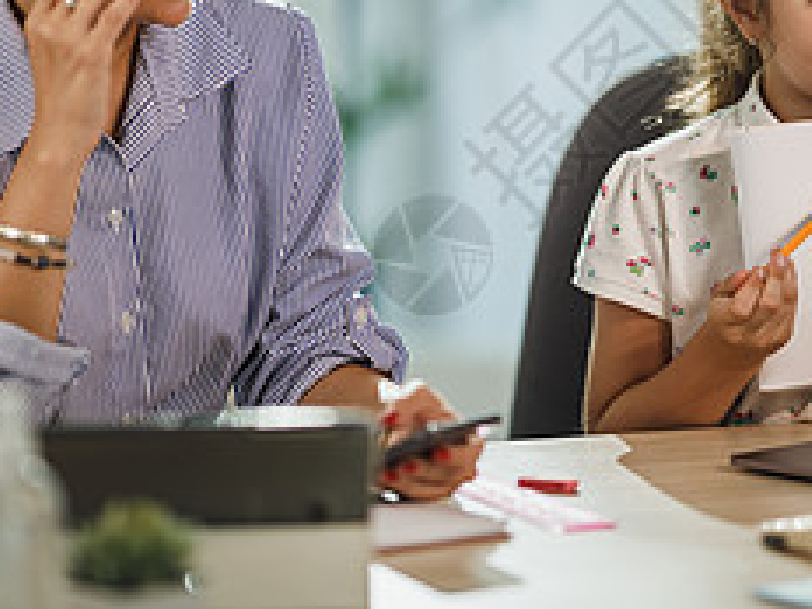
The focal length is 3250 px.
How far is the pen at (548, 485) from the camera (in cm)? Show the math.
Edge pixels: (517, 485), (580, 487)
Physical span parallel to the image plane ~ 4.3 cm
Span in pixels = sqrt((580 - 517)**2 + (487 - 485)**2) = 63 px
Distance = focal length * physical span / span in pixels = 3250 * 4.3 / 63 = 221.8 cm
